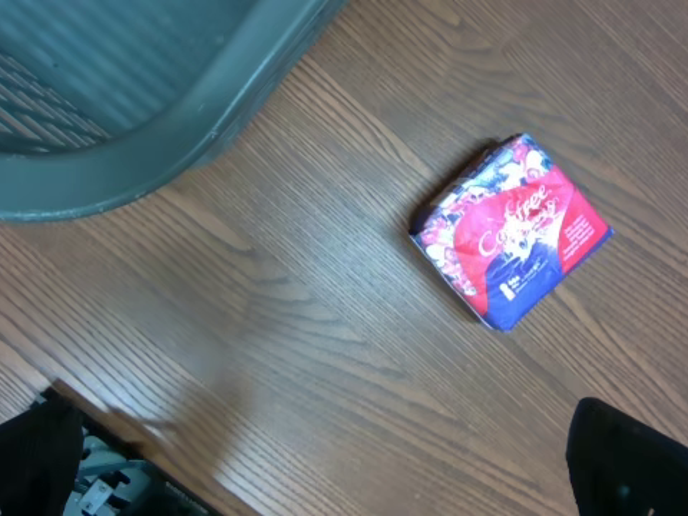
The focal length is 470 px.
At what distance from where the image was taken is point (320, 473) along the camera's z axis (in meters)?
0.43

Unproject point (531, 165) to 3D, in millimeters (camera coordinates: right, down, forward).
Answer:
(152, -75, 388)

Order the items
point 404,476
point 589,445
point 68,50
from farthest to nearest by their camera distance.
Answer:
point 404,476 > point 68,50 > point 589,445

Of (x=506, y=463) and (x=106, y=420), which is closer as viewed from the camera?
(x=106, y=420)

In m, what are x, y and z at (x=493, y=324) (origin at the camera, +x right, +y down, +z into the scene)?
(0.124, 0.056, 0.394)

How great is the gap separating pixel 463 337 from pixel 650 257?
206mm

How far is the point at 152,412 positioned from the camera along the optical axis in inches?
15.89

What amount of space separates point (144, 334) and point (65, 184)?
256 mm

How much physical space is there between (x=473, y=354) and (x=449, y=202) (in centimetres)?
15.6

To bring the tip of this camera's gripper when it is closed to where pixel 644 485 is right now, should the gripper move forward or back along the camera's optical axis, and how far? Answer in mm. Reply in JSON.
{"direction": "back", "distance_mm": 19}

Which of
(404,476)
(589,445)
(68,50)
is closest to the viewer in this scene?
(589,445)

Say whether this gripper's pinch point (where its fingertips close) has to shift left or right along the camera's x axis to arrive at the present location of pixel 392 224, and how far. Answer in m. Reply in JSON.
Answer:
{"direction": "right", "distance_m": 0.050}

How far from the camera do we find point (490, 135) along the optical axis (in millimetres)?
442

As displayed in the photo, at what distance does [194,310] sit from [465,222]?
0.796 feet

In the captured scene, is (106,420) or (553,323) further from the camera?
(553,323)

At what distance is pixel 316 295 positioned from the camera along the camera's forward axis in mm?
422

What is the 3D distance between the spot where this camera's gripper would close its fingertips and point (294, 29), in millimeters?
159

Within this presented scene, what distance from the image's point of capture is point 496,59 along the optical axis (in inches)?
17.30

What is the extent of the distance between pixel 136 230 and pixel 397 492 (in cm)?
34.2

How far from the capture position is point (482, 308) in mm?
388

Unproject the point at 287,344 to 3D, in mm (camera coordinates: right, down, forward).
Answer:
(-52, 79, 420)

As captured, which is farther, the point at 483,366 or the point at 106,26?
the point at 483,366

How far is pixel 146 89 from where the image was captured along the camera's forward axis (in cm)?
38.5

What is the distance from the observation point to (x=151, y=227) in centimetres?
39.6

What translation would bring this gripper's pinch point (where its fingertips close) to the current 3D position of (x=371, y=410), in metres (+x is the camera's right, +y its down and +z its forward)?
(0.032, 0.108, 0.340)

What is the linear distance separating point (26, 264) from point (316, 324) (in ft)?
0.84

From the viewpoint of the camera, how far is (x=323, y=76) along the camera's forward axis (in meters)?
0.41
